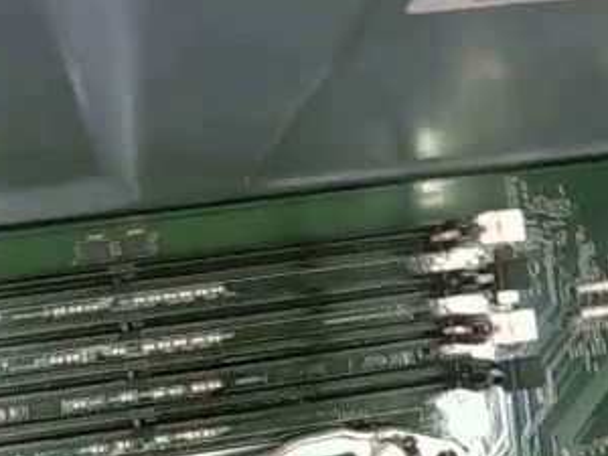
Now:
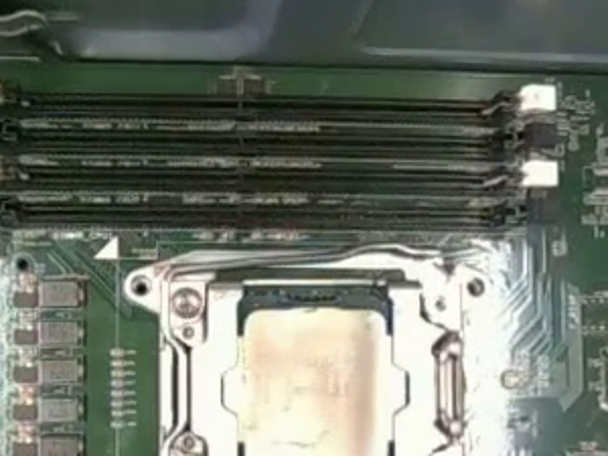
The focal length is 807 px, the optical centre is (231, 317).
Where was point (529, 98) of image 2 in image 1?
[491, 228]
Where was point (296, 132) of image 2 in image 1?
[195, 300]
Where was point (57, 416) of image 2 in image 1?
out of view
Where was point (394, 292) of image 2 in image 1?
out of view
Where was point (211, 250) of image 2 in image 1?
out of view
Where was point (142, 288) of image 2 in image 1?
out of view
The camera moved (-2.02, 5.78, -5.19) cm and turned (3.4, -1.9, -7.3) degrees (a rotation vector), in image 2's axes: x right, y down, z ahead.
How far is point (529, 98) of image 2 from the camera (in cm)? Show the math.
In image 1: (491, 228)
Lens distortion: small
Corrected for the turn = (491, 228) rotated by (-3.4, 1.9, 7.3) degrees = (526, 311)
Shift in y = 311 - 98 = 213 px
Pixels from centre = 311 - 317 = -6 px
Depth = (focal length × move down - pixels from centre × move ahead) / shift = (807 × 5.78 - (-6) × (-5.19)) / 213 = (4664.46 - 31.14) / 213 = 4633.32 / 213 = 21.8 cm
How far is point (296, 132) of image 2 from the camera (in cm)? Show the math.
In image 1: (195, 300)
Lens distortion: small
Corrected for the turn = (195, 300) rotated by (-3.4, 1.9, 7.3) degrees = (221, 345)
Shift in y = 345 - 132 = 213 px
Pixels from centre = 345 - 317 = 28 px
Depth = (focal length × move down - pixels from centre × move ahead) / shift = (807 × 5.78 - 28 × (-5.19)) / 213 = (4664.46 - (-145.32)) / 213 = 4809.78 / 213 = 22.6 cm
